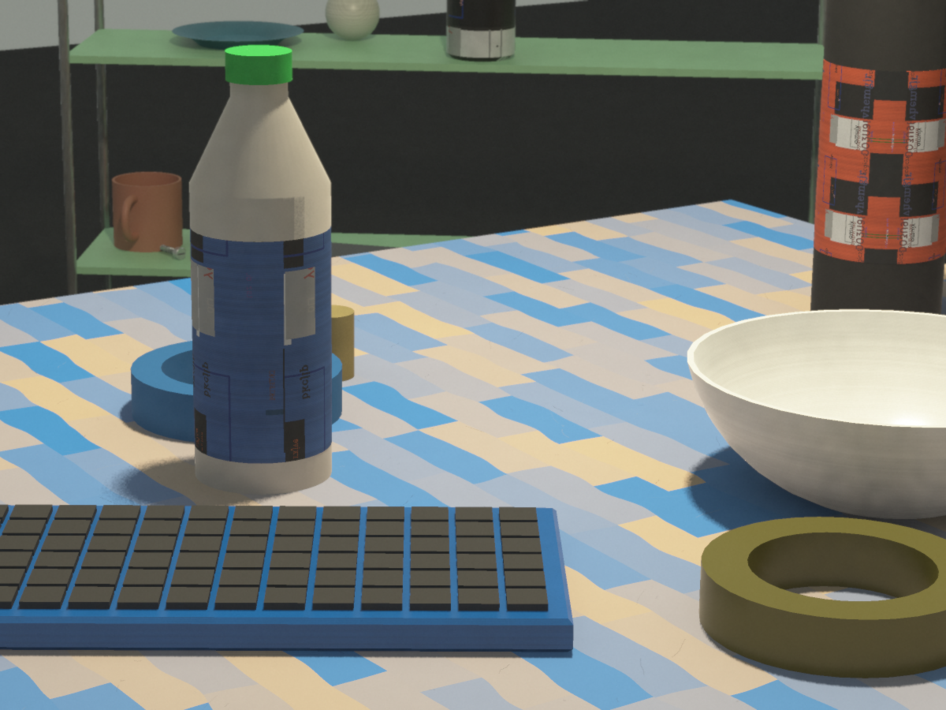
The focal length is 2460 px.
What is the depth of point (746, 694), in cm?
92.3
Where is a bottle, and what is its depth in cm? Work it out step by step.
Pixel: (261, 289)
Edge pixels: (259, 45), (262, 494)
Size in pixels = sqrt((262 - 259)^2 + (494 - 45)^2) = 449 px
Physical size: about 20.4 cm
Distance from the camera = focal length * physical size / size in pixels = 2460 * 20.4 / 449 = 111.8 cm
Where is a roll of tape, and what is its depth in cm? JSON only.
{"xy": [824, 624], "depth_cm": 93.5}
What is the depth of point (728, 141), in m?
5.07
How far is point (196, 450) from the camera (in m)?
1.15
